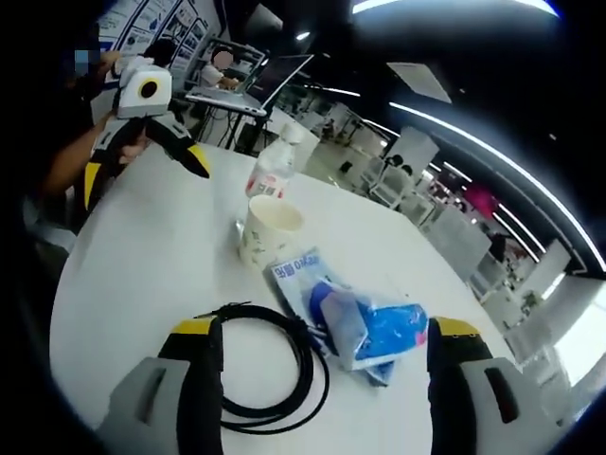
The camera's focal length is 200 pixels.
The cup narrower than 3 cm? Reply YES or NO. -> NO
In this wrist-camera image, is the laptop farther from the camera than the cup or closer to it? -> farther
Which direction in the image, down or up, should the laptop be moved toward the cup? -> down
